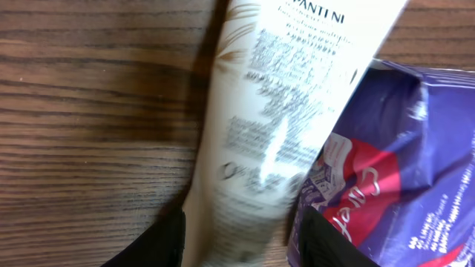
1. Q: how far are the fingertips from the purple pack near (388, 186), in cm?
5.8 cm
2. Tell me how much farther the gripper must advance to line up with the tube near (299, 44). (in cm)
1.6 cm
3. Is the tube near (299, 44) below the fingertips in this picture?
no
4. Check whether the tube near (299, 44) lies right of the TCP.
yes
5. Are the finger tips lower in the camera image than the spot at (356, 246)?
no
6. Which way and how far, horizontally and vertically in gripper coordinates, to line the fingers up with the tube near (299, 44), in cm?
right by 2.1 cm; up by 6.4 cm
